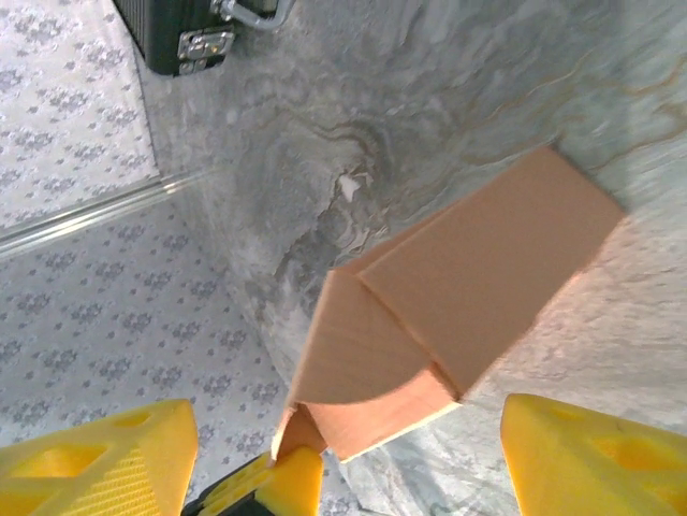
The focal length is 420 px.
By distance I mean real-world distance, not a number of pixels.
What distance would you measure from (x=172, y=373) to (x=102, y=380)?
111 millimetres

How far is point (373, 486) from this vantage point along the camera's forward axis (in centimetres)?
57.9

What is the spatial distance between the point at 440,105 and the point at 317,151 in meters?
0.126

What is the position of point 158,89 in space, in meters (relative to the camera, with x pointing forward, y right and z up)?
(0.565, -0.253, 0.229)

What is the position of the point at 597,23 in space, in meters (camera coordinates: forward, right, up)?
(0.132, 0.080, 0.075)

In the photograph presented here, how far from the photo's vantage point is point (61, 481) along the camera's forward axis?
60mm

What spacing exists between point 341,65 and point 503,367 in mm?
198

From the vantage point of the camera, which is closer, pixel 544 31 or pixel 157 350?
pixel 544 31

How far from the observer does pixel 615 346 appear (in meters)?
0.178

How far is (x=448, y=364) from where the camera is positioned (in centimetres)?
10.4

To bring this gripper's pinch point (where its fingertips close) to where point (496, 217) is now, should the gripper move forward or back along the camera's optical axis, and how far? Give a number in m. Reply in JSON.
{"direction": "forward", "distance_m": 0.039}

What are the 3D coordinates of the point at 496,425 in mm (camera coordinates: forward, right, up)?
(275, 100, -110)

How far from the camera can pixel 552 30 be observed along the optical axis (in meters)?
0.143

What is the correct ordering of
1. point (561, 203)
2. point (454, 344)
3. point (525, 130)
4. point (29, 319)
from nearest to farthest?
point (454, 344) < point (561, 203) < point (525, 130) < point (29, 319)

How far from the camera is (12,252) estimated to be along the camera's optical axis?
75.0 cm

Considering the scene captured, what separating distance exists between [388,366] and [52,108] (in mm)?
705

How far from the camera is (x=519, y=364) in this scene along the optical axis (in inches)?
9.12

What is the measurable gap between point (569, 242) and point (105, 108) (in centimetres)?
72.2

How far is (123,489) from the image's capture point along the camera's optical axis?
0.066 metres

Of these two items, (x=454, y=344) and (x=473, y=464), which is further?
(x=473, y=464)

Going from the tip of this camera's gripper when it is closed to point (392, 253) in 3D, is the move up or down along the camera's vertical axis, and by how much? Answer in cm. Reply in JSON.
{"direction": "up", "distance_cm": 3.7}

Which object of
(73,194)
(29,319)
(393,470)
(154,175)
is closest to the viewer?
(393,470)

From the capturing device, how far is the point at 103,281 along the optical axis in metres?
0.775

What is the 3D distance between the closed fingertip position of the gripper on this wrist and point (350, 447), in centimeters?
11.8

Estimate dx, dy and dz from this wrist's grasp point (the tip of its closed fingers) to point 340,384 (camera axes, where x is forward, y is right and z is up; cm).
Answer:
(0.5, -0.2, 0.6)

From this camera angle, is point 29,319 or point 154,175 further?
point 154,175
